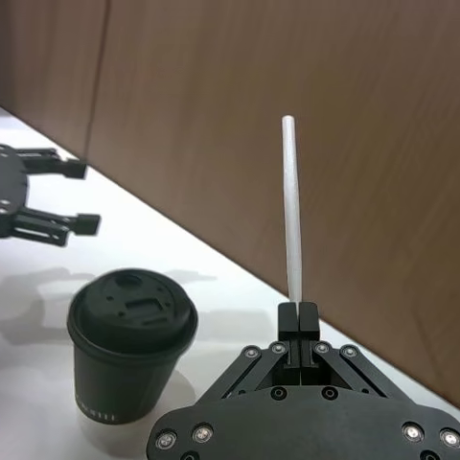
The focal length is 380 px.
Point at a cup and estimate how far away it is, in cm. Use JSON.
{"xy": [131, 321], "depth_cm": 23.7}
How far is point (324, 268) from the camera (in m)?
0.495
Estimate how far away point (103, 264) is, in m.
0.445
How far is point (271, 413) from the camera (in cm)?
11.3
